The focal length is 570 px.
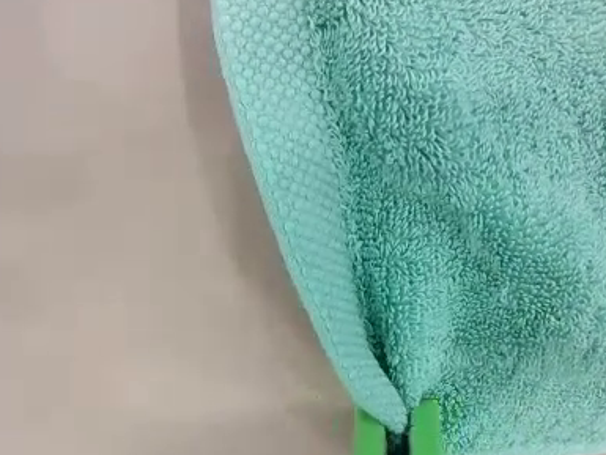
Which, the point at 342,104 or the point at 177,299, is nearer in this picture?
the point at 342,104

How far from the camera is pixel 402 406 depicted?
131 mm

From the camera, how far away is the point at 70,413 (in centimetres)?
16.0

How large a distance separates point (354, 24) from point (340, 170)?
0.105 feet

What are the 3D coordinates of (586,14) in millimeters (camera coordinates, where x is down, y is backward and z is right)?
(-52, -118, 65)

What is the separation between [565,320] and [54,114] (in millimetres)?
139

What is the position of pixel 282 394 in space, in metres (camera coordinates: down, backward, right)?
(0.046, -0.153, -0.006)

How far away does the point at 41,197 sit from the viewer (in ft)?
0.461

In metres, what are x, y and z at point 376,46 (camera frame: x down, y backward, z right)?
(-0.039, -0.117, 0.015)

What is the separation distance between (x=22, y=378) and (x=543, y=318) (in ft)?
0.495

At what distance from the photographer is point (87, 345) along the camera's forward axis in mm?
152

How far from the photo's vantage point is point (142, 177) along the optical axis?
13.8 cm

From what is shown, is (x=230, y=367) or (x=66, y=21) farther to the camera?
(x=230, y=367)

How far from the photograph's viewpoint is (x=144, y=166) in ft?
0.449

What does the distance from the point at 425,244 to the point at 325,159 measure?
1.19 inches

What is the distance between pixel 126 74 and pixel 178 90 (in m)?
0.014

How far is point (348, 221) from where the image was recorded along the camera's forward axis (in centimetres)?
12.7

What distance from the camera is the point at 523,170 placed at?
12.6 cm

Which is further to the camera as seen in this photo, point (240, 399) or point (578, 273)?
point (240, 399)

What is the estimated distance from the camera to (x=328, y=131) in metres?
0.121

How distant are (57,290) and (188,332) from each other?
0.039 metres
